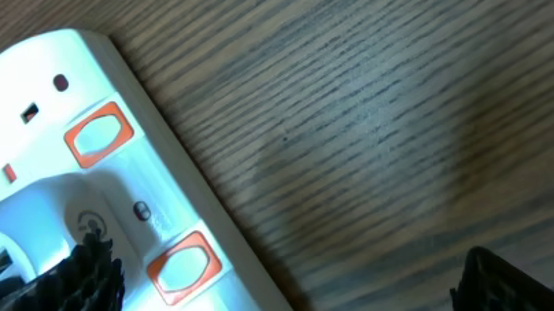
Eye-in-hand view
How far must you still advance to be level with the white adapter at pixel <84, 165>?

5.6 cm along the approach axis.

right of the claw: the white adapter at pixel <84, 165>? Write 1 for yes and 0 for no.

0

